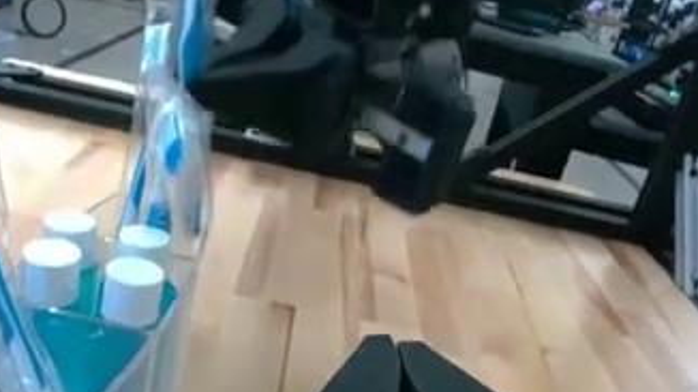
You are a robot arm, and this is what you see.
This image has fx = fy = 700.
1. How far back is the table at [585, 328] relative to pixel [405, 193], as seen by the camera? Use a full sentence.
The depth of the table at [585, 328] exceeds that of pixel [405, 193] by 19.9 cm.
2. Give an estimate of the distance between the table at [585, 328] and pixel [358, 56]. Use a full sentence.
The Euclidean distance from the table at [585, 328] to pixel [358, 56] measures 31.0 cm.
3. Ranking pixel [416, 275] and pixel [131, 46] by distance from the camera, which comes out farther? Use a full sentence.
Between pixel [416, 275] and pixel [131, 46], the one lying at greater depth is pixel [131, 46].
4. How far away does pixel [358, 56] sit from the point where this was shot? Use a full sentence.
In this image, the depth of pixel [358, 56] is roughly 34.5 cm.
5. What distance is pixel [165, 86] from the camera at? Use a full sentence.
The camera sees pixel [165, 86] at a depth of 29.0 cm.
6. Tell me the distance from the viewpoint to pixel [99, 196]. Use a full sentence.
The estimated depth of pixel [99, 196] from the camera is 55.4 cm.
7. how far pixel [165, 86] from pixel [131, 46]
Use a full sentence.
The direct distance between pixel [165, 86] and pixel [131, 46] works out to 388.7 cm.
